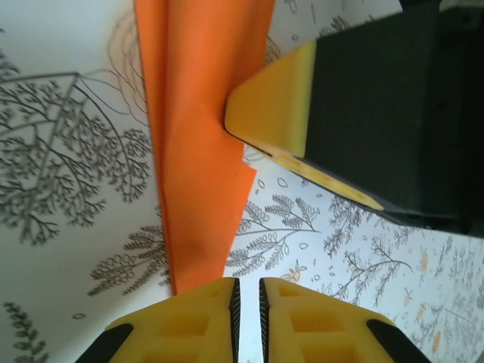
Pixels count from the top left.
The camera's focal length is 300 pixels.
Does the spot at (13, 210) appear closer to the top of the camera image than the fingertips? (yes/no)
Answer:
Yes.
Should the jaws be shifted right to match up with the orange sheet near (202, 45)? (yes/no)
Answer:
No.
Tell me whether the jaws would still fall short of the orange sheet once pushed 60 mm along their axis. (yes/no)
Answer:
No.
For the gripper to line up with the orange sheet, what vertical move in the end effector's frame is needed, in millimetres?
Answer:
Up by 70 mm.
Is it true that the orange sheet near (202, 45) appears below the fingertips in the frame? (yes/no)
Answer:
No.
